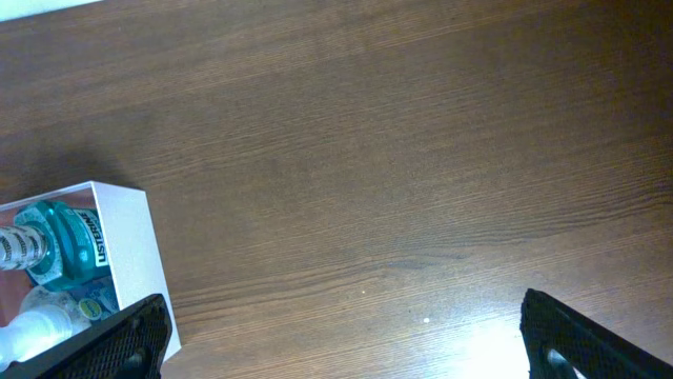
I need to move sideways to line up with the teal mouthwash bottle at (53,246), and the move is 23.0 centimetres left.
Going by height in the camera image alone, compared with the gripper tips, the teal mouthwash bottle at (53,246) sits higher.
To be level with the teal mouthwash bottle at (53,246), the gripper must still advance 15.8 centimetres.
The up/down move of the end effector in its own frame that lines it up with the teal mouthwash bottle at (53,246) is 8.7 centimetres down.
